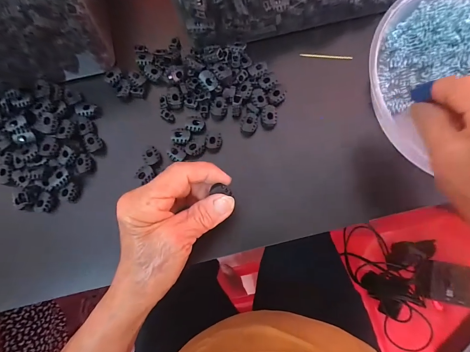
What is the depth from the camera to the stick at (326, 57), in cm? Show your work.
Opposite edges: (299, 55), (352, 58)
Actual span parallel to the image plane ≈ 6.1 cm
Apparent span = √((352 − 299)² + (58 − 55)²) = 53 px
Focal length ≈ 270 px
Distance = focal length × actual span ÷ apparent span = 270 × 6.1 ÷ 53 = 31.1 cm
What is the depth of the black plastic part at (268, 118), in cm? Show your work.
Opposite edges: (268, 104), (268, 129)
Actual span parallel to the image plane ≈ 2.8 cm
Apparent span = 129 − 104 = 25 px
Distance = focal length × actual span ÷ apparent span = 270 × 2.8 ÷ 25 = 30.2 cm
